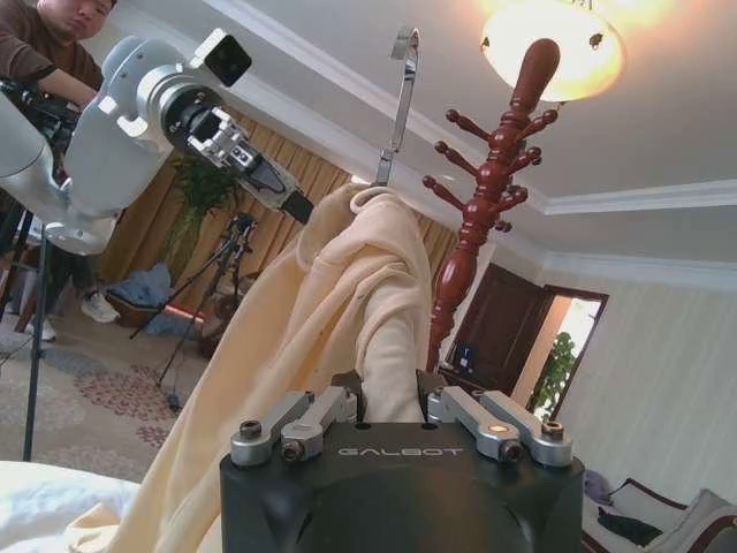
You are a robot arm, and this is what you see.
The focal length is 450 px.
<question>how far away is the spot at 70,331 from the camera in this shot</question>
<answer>9.6 ft</answer>
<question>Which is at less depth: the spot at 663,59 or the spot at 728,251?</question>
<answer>The spot at 663,59</answer>
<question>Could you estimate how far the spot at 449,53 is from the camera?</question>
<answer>9.0 ft</answer>
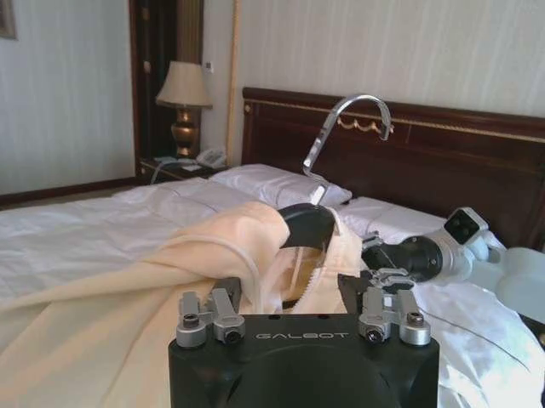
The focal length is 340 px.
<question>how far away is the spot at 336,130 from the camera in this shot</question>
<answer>6.6 ft</answer>
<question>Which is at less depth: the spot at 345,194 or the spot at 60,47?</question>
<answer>The spot at 345,194</answer>
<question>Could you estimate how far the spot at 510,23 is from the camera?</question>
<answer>4.7 ft</answer>
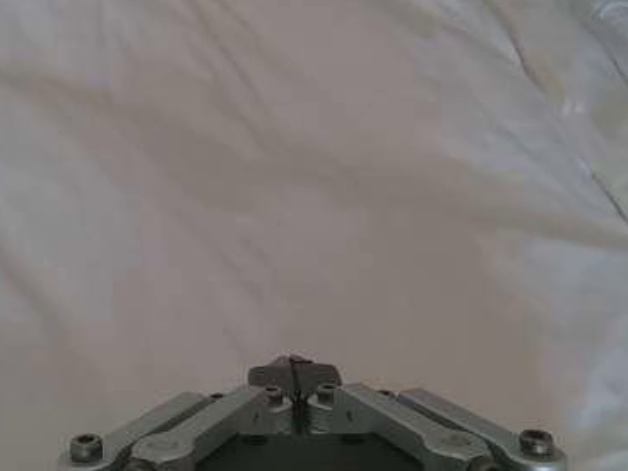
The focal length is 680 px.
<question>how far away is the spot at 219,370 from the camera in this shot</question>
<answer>0.9 ft</answer>
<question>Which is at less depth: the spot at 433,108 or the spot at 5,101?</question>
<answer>The spot at 5,101</answer>
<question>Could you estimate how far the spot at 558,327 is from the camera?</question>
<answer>1.6 ft</answer>
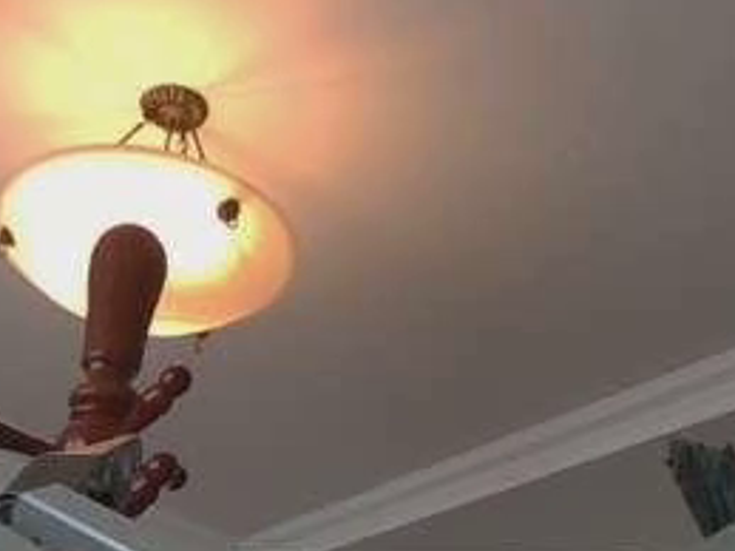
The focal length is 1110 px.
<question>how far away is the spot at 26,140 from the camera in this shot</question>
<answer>8.0 ft</answer>
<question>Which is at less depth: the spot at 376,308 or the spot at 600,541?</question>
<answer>The spot at 376,308</answer>
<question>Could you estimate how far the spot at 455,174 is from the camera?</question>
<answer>8.1 ft</answer>
